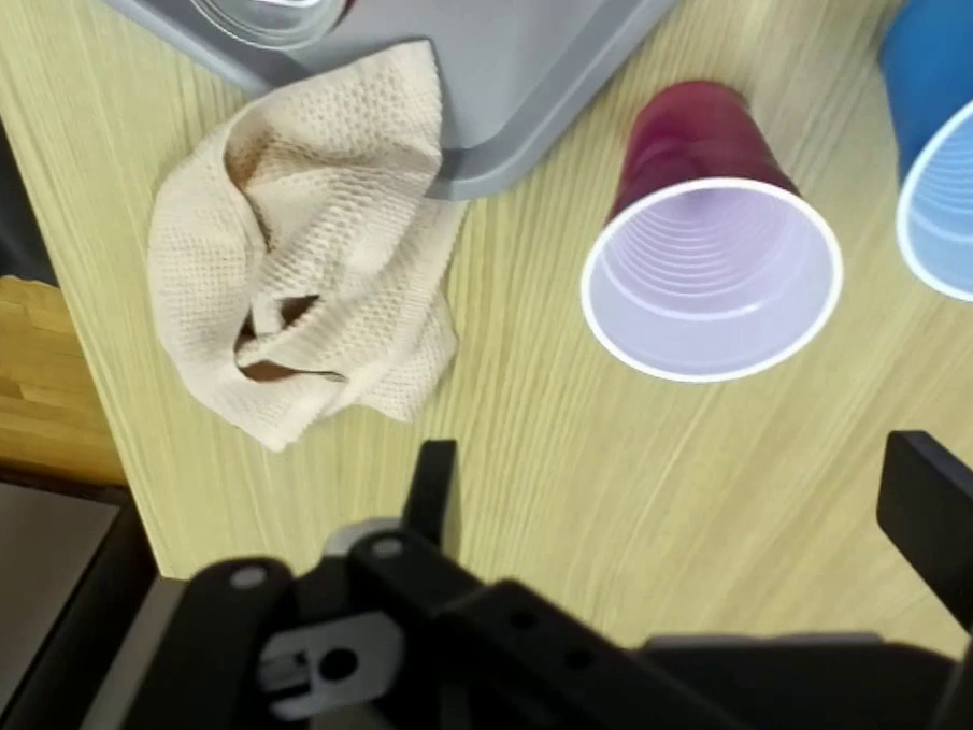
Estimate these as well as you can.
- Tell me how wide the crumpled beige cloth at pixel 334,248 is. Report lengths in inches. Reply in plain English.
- The breadth of the crumpled beige cloth at pixel 334,248 is about 7.3 in.
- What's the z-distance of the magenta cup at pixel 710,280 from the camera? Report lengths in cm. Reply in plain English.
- From where the picture was taken, the magenta cup at pixel 710,280 is about 34.6 cm away.
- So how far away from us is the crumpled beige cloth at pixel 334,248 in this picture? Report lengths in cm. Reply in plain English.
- The crumpled beige cloth at pixel 334,248 has a depth from the camera of 35.7 cm.
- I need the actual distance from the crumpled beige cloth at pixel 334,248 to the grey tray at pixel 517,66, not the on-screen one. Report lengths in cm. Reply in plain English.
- The estimated distance from the grey tray at pixel 517,66 to the crumpled beige cloth at pixel 334,248 is 11.6 cm.
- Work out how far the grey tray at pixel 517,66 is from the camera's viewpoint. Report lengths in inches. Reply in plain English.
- The grey tray at pixel 517,66 appears at a camera distance of 13.9 in.
